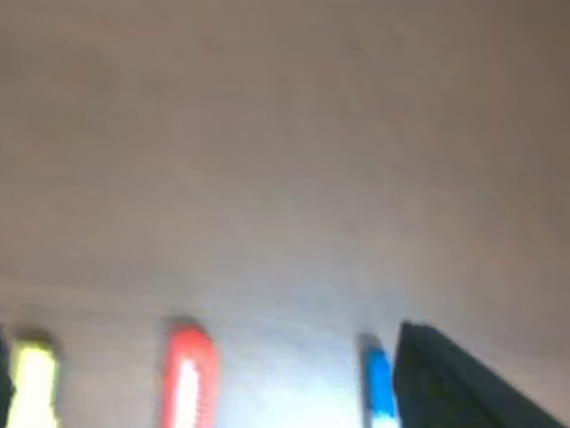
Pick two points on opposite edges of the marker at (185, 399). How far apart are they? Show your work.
Real size ≈ 3.0 cm
Opposite edges: (163, 397), (213, 402)
Size in pixels = √((213 - 163)² + (402 - 397)²) = 50 px
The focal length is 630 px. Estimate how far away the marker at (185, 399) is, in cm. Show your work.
Depth = focal length · real size / size in pixels = 630 · 3.0 / 50 = 37.8 cm
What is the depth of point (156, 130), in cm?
37.2
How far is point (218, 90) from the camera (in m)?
0.38
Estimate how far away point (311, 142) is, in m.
0.39
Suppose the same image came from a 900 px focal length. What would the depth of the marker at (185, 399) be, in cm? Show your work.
Depth = focal length · real size / size in pixels = 900 · 3.0 / 50 = 54.0 cm
